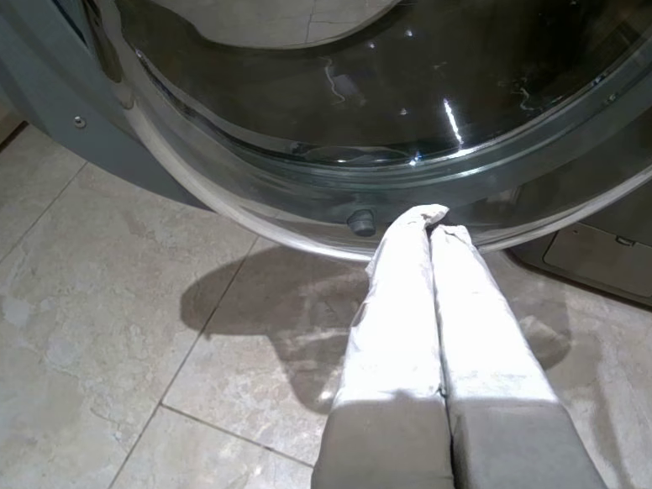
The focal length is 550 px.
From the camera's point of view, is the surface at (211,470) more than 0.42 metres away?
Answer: Yes.
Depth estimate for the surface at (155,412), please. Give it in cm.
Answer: 76.4
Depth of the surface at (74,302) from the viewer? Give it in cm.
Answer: 86.4
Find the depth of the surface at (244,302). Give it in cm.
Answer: 84.7
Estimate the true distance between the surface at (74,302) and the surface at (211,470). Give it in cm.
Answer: 34.0
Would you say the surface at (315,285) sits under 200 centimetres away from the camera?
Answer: Yes.
